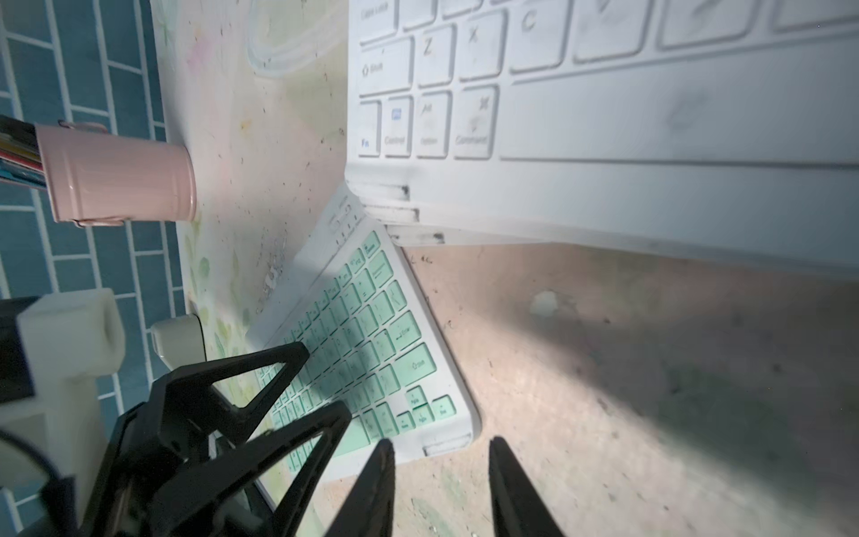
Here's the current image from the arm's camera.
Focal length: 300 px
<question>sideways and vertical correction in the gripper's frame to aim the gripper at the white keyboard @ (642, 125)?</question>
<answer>5.0cm to the right, 8.6cm up</answer>
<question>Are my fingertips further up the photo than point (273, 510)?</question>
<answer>yes</answer>
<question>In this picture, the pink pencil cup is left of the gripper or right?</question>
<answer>left</answer>
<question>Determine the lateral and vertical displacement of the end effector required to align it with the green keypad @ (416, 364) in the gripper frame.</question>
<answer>1.0cm to the left, 2.3cm down</answer>
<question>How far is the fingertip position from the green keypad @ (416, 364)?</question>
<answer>roughly 6.8cm</answer>
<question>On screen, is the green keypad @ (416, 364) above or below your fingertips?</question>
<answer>above</answer>
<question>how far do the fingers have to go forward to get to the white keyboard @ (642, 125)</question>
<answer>roughly 1.8cm</answer>
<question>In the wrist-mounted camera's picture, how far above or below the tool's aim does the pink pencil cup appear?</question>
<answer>3.3cm up</answer>
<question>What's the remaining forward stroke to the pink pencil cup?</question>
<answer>roughly 26.2cm</answer>
